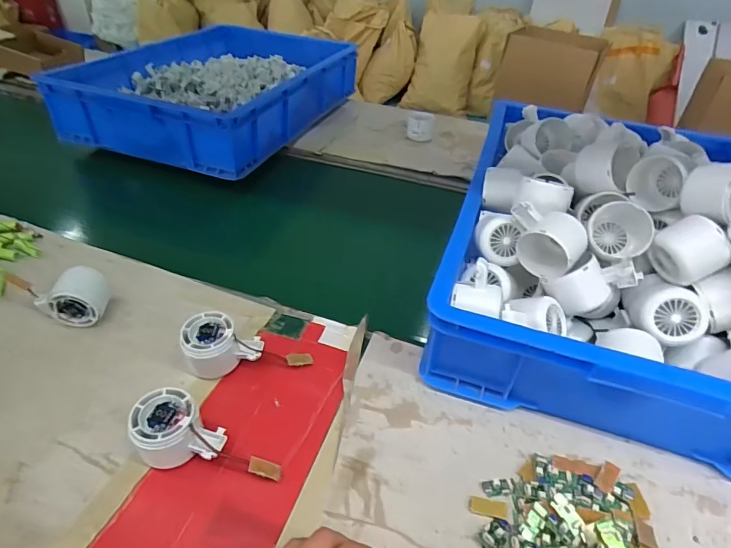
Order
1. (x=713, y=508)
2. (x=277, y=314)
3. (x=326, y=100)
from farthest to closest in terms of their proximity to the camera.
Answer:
(x=326, y=100)
(x=277, y=314)
(x=713, y=508)

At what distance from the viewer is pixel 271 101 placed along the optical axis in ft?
2.680

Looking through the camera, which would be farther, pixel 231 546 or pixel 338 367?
pixel 338 367

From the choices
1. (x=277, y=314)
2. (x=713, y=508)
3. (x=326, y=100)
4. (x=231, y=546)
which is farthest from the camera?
(x=326, y=100)

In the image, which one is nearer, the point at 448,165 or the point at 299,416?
the point at 299,416

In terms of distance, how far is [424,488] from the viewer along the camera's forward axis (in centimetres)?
41.0

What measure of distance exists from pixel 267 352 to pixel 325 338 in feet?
0.243

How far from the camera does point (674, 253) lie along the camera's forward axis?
435 mm

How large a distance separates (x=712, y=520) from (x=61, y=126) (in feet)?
3.591

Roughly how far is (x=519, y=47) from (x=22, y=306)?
2.447m

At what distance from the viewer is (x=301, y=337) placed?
21.25 inches

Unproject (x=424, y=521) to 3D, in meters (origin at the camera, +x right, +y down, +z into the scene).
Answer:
(0.051, 0.215, 0.391)

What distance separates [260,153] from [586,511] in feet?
2.338

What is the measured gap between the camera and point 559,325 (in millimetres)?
456

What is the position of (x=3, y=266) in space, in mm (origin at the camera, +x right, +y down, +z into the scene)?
(-474, -10, 589)

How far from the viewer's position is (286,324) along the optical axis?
56.2cm

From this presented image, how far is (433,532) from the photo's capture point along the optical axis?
0.385 metres

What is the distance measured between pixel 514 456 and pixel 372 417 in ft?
0.471

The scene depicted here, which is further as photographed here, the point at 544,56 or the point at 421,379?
the point at 544,56

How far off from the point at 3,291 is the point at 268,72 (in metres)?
0.638

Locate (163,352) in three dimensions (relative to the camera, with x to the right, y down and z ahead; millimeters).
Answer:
(-237, 92, 530)

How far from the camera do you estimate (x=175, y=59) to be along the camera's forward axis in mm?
1042

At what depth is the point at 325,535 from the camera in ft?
1.101
